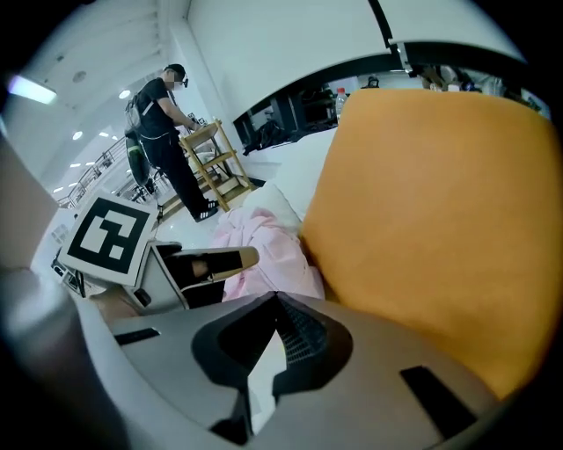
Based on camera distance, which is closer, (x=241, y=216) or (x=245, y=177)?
(x=241, y=216)

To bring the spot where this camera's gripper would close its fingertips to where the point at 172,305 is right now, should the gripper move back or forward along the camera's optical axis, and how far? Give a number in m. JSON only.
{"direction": "back", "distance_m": 0.034}

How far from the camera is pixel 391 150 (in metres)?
0.12

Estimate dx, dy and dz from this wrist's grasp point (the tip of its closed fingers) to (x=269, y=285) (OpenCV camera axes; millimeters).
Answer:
(-10, 40, 99)

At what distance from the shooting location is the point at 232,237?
0.888ft

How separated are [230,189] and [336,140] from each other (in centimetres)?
144.7

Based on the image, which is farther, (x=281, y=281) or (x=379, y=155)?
(x=281, y=281)

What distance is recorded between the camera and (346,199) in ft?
0.64

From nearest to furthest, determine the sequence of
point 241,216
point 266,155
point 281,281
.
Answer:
point 281,281, point 241,216, point 266,155

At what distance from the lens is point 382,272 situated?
0.14 metres

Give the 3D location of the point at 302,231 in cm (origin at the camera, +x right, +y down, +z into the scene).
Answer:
(5.7, 1.0, 33.7)

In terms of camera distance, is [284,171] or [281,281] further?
[284,171]

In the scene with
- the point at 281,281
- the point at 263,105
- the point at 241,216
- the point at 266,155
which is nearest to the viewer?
the point at 281,281

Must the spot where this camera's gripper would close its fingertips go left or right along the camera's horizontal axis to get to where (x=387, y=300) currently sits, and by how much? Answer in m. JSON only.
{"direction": "right", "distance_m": 0.143}

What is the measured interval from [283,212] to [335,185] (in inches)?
7.90

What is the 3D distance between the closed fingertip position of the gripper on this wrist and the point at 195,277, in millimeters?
72

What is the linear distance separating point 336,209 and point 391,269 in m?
0.13

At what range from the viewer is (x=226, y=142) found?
2.403 ft

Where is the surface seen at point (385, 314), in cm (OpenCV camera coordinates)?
(13.8, 11.3, 12.9)

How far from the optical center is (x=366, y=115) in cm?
14.0

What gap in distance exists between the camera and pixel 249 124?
4.756ft

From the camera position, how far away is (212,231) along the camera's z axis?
1053mm

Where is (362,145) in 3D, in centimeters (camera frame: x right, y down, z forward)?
(11.9, -11.8, 15.5)

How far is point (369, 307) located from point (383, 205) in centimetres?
14.4

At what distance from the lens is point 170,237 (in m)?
1.30

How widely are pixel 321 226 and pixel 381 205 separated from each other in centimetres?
12.8

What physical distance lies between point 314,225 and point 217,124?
33.50 inches
